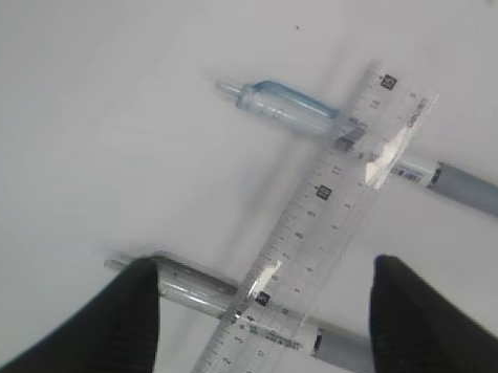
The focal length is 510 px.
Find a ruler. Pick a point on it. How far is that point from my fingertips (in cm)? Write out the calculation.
Where the fingertips would meet: pixel (265, 294), depth ≈ 12.0 cm
Ruler: pixel (353, 160), depth ≈ 20.4 cm
Ahead = object depth - fingertip depth = 20.4 - 12.0 = 8.4 cm
Right of the fingertips ≈ 3.7 cm
Down from the fingertips ≈ -3.1 cm
Total distance = sqrt(ahead^2 + right^2 + down^2) = sqrt(8.4^2 + 3.7^2 + (-3.1)^2) = 9.7 cm
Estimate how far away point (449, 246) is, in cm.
20.6
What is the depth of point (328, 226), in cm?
20.9
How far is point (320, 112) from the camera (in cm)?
20.5
